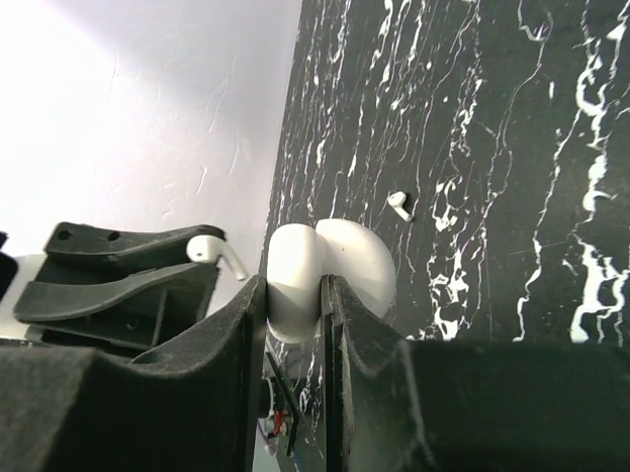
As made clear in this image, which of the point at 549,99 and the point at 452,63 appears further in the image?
the point at 452,63

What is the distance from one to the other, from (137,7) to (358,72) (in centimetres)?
48.0

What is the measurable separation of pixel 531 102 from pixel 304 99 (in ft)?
1.634

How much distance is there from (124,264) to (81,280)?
33 mm

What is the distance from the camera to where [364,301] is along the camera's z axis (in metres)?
0.152

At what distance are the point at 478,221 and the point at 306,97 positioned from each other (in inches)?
19.01

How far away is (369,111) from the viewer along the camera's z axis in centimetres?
45.6

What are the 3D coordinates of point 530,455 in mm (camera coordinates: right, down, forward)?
(16, 17, 30)

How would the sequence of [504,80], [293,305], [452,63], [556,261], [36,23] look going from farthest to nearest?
[36,23]
[452,63]
[504,80]
[556,261]
[293,305]

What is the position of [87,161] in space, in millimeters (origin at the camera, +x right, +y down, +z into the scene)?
(-430, -141, 749)

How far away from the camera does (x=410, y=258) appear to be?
35.0 cm

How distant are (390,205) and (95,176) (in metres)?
0.622

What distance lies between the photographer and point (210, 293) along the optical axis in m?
0.212

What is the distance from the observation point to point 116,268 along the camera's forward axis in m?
0.237

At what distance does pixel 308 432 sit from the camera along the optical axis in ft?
1.701

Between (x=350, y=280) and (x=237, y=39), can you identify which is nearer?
(x=350, y=280)

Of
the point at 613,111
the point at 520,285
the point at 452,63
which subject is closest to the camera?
the point at 613,111

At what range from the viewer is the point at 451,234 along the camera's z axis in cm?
30.2

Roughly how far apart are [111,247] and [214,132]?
2.029 ft

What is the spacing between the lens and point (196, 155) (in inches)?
31.71

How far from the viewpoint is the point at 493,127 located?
273 millimetres

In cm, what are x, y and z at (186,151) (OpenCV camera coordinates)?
(-25.8, -17.0, 79.8)
